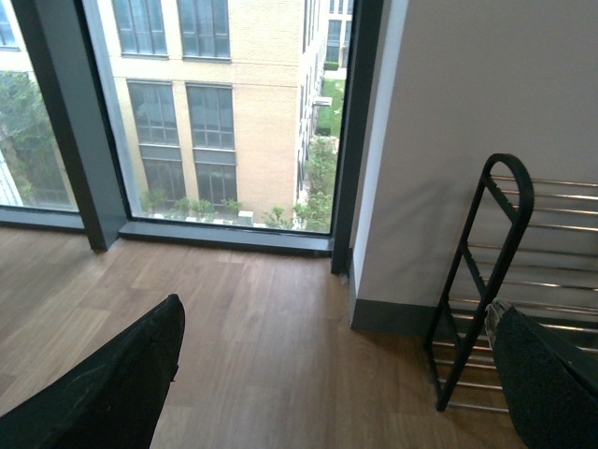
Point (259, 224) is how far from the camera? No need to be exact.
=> Around 123 cm.
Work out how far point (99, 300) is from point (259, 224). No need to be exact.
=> approx 51 cm
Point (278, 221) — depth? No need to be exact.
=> Roughly 122 cm.
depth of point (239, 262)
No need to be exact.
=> The camera is 114 cm from point (239, 262).
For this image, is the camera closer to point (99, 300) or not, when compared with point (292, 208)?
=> yep
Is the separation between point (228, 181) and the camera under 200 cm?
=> yep
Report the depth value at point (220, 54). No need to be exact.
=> 95 cm from the camera.
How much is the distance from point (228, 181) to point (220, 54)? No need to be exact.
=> About 36 cm apart.
